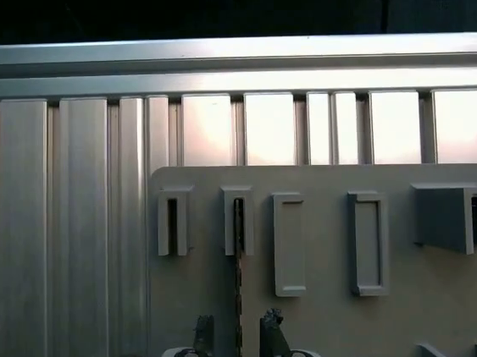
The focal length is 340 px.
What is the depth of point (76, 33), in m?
1.026
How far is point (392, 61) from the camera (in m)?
0.214
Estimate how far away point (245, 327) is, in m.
0.203
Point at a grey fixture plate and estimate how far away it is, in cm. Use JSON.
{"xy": [359, 291], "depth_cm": 19.1}
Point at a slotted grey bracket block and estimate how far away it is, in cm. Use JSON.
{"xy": [289, 256], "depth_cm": 19.5}
